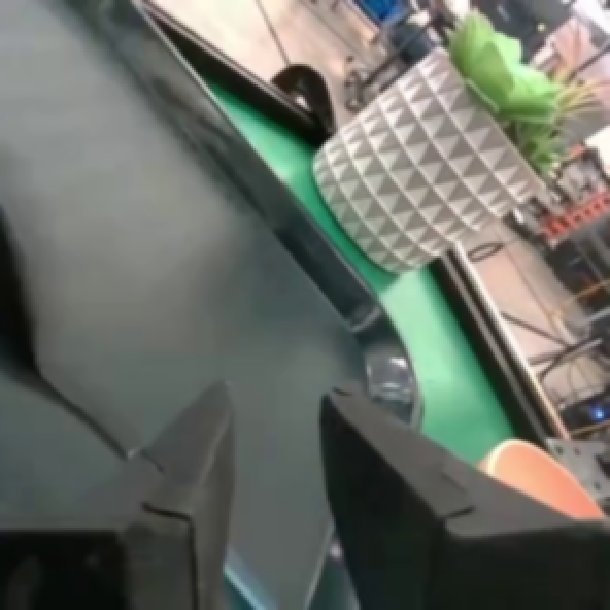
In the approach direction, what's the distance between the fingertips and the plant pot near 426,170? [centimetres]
30.8 cm

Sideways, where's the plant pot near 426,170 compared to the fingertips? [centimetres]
right: 13.1 cm

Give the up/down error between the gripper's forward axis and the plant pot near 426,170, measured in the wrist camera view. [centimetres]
up: 1.6 cm

